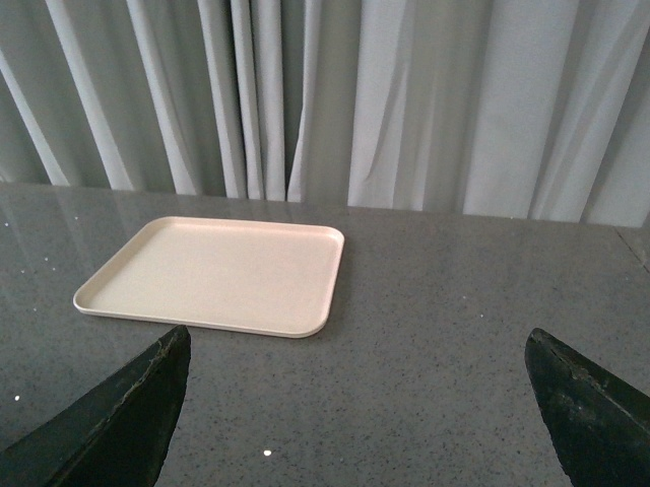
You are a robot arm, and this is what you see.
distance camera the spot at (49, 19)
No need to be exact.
64 centimetres.
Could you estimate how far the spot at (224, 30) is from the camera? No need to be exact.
58 centimetres.
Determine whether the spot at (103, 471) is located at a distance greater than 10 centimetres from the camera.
No.
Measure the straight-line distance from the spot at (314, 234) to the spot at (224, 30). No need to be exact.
32 centimetres.
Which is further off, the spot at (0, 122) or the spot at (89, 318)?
The spot at (0, 122).
